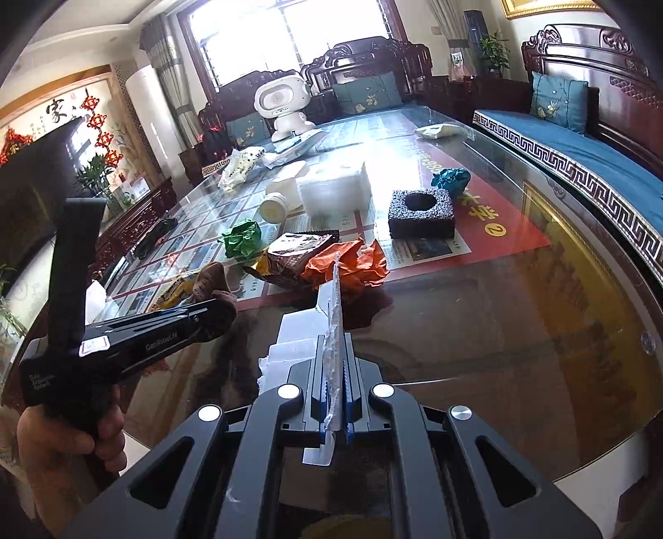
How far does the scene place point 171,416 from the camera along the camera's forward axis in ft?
0.548

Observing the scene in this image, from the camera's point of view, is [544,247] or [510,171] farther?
[510,171]

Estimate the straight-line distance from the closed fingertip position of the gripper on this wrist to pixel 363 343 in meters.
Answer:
0.055

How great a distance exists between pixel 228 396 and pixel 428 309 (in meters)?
0.169

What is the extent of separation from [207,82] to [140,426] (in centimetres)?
287.7

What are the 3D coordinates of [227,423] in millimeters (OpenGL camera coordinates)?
(-33, -46, -67)

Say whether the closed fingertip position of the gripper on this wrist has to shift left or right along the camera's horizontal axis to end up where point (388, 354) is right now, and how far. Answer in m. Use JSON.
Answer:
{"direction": "right", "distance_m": 0.039}

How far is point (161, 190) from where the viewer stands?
5.476ft

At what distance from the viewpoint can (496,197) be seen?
0.869 ft

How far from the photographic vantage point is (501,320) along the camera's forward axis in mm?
154

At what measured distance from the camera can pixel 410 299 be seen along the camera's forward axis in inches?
7.66

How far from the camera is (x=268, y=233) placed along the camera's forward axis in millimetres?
344

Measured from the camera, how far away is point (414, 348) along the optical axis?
0.537 feet

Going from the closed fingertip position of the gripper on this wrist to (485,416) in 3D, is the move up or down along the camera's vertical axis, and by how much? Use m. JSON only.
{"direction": "down", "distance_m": 0.045}

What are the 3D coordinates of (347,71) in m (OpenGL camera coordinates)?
(0.150, 1.753, -1.636)

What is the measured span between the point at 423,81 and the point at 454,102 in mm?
245

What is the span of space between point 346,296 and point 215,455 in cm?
15.2

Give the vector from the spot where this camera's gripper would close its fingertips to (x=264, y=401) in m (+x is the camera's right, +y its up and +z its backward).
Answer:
(-0.022, -0.003, 0.057)

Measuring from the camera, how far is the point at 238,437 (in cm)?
6.3

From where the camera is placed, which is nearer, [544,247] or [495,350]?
[495,350]

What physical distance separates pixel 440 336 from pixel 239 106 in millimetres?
2566

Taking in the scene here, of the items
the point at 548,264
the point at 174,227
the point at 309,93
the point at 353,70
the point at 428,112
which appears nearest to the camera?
the point at 548,264

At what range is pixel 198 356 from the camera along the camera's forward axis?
0.212 meters

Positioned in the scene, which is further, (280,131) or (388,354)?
(280,131)

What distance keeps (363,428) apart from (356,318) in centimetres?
13.2

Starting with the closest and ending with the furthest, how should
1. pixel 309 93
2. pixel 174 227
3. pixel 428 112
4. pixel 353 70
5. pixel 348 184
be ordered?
pixel 348 184
pixel 174 227
pixel 428 112
pixel 309 93
pixel 353 70

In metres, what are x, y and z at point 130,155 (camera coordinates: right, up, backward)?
(-2.044, 1.260, -1.775)
